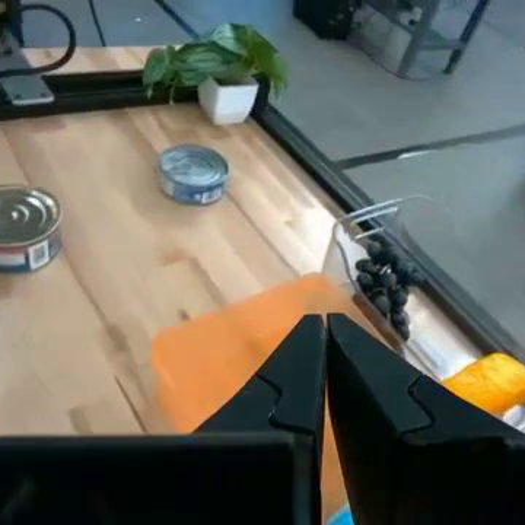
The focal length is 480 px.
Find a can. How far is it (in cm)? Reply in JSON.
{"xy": [10, 213], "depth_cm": 44.0}
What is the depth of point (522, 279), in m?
2.124
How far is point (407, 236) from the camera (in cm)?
55.7
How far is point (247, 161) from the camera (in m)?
0.676
